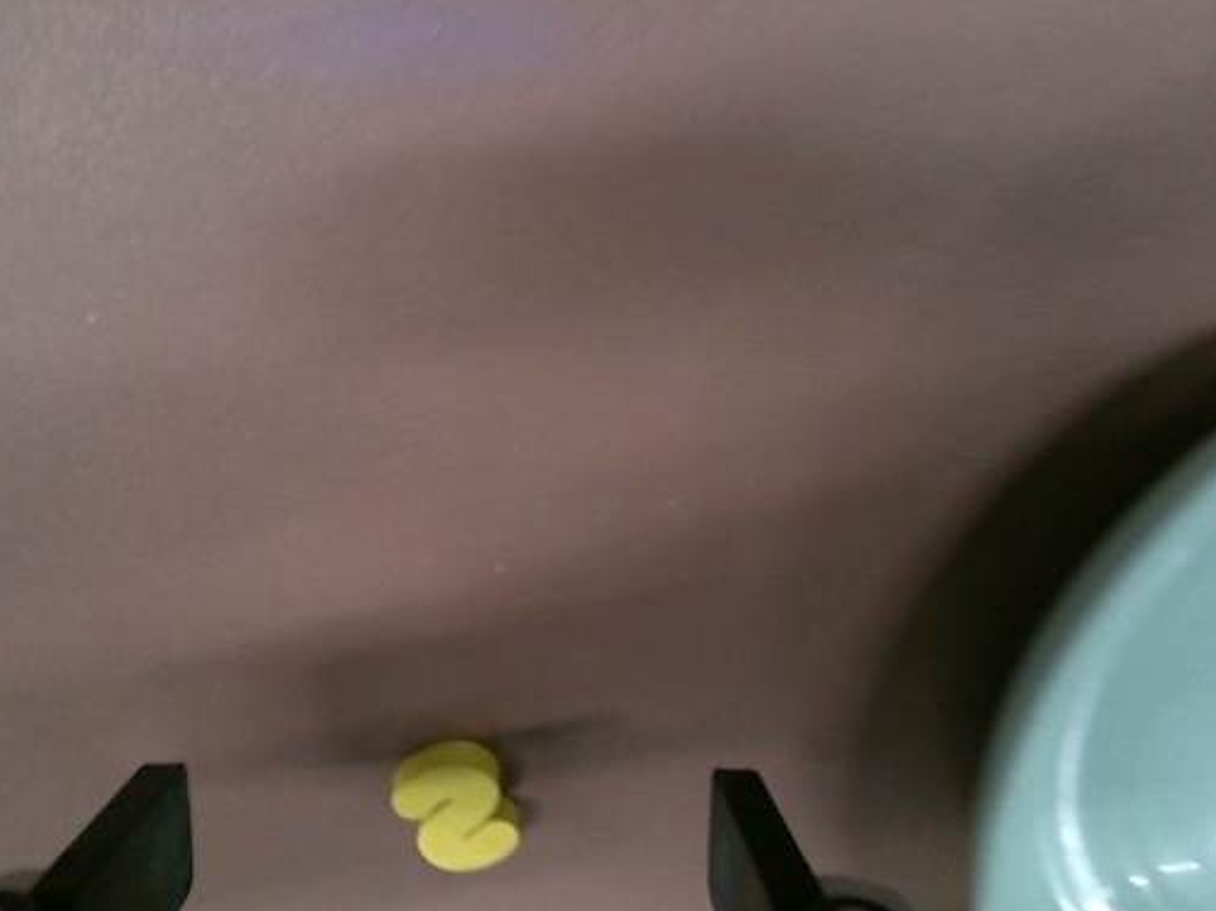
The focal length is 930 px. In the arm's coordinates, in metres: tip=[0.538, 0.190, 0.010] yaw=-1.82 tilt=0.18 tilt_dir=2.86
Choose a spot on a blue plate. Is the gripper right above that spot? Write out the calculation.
Blue plate: at (1130, 825)
Spot straight below the gripper: (461, 761)
Offset right in the image ~ 0.129 m
Offset up in the image ~ -0.017 m
Image right, in the arm's axes = (cos(yaw), sin(yaw)) = (cos(-1.82), sin(-1.82)) = (-0.247, -0.969)
Image up, in the arm's axes = (-sin(yaw), cos(yaw)) = (0.969, -0.247)
Move = offset right * image right + offset up * image up = 0.129 * (-0.247, -0.969) + (-0.017) * (0.969, -0.247) = (-0.048, -0.121) m
Target = tip + move = (0.538, 0.190) + (-0.048, -0.121) = (0.490, 0.069) m
Distance to move = sqrt((-0.048)**2 + (-0.121)**2) = 0.130 m
Lined up (within 0.02 m)? 0.130 >= 0.02, so no
